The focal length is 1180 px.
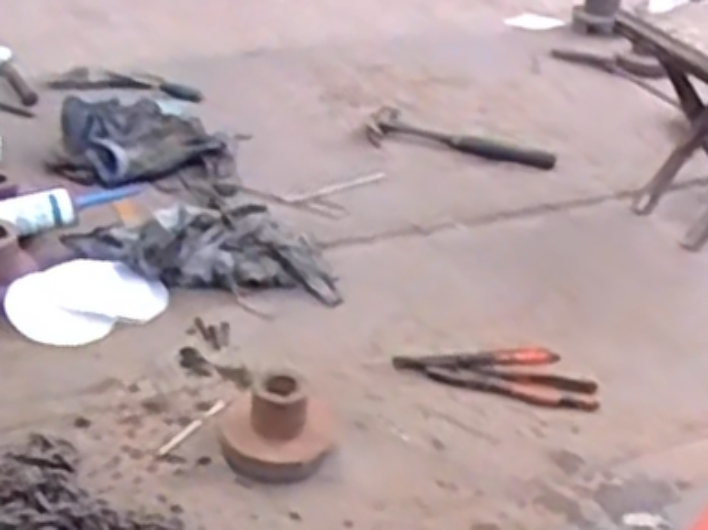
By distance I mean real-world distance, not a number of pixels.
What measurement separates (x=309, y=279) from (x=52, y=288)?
343 millimetres

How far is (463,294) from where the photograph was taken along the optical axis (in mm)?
1622

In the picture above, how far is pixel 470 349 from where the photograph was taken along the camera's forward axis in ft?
4.908

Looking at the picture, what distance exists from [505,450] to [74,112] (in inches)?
42.70

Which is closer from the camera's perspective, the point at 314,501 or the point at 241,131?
the point at 314,501

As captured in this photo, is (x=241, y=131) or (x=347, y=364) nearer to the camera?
(x=347, y=364)

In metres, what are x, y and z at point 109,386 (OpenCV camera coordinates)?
(-0.291, 0.143, 1.395)

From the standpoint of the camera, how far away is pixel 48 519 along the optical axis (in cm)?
110.9

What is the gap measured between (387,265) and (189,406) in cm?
43.0

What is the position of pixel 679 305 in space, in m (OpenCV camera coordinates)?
(0.442, 0.055, 1.633)

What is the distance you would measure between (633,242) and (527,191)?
240 millimetres

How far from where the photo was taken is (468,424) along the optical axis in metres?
1.382

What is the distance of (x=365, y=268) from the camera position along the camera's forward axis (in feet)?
5.451

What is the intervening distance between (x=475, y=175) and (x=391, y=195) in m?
0.195

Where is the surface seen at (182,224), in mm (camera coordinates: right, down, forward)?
(-233, -55, 1594)

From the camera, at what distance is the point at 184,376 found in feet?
4.657

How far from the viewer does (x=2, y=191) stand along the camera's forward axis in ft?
5.568

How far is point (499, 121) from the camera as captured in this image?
2314mm

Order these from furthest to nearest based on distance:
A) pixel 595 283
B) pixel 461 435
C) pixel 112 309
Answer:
1. pixel 595 283
2. pixel 112 309
3. pixel 461 435

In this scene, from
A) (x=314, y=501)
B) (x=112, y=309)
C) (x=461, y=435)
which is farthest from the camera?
(x=112, y=309)

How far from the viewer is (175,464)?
1269mm

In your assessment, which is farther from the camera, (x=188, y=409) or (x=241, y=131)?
(x=241, y=131)

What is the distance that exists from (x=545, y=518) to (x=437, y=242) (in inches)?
25.33
